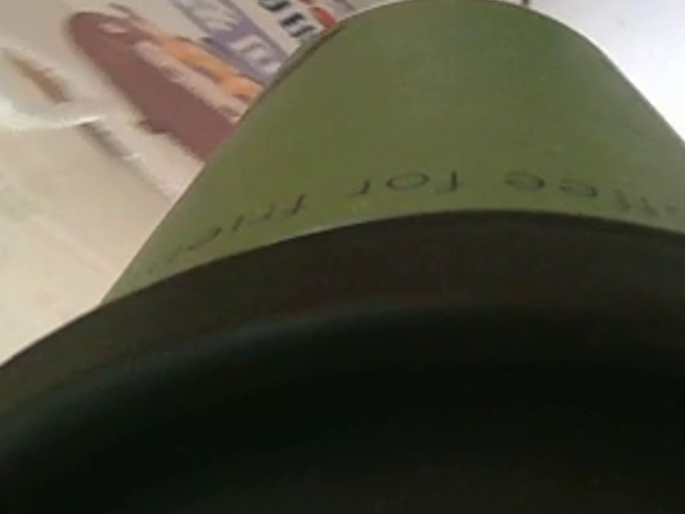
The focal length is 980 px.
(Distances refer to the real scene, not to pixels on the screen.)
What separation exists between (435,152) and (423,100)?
0.055ft

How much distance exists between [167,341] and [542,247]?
0.023 metres

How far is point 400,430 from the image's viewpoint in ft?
0.197

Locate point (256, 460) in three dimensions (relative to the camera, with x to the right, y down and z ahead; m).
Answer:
(-0.005, 0.013, 0.062)

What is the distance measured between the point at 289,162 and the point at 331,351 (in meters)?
0.037

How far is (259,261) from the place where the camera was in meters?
0.063

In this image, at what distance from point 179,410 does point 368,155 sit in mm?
33

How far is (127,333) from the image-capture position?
0.062m

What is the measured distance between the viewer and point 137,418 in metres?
0.061

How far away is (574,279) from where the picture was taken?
5.7 centimetres

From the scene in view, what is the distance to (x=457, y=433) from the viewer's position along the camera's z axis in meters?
0.060

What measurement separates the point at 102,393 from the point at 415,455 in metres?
0.019

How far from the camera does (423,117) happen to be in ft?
0.304

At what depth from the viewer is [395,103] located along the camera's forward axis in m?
0.099

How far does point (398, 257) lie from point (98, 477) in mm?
25

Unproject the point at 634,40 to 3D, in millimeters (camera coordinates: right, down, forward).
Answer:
(125, -93, 414)

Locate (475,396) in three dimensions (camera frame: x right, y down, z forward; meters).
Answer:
(0.008, 0.009, 0.061)

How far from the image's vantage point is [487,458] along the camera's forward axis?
58mm
